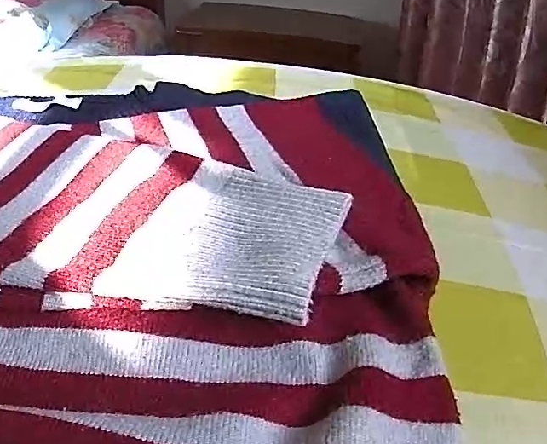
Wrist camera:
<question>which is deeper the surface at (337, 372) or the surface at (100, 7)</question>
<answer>surface at (100, 7)</answer>
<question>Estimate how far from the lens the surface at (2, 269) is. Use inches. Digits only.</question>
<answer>6.2</answer>
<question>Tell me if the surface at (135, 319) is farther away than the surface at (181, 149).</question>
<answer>no</answer>
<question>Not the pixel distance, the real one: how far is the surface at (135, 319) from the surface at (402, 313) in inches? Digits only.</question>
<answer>3.5</answer>
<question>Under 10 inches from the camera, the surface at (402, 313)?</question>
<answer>yes</answer>
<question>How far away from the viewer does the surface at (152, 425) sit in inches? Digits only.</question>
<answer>5.0</answer>
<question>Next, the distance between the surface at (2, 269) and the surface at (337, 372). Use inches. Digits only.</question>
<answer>4.5</answer>
